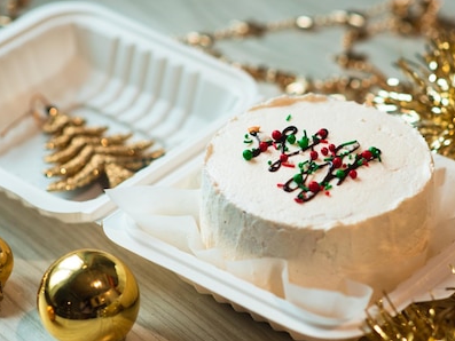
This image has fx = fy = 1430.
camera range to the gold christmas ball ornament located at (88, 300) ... 61.7 cm
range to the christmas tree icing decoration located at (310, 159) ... 65.5 cm
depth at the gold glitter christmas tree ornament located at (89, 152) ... 76.1 cm
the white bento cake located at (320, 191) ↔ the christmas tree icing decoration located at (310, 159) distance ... 2.3 cm
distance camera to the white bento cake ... 63.7 cm
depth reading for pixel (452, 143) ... 73.6 cm
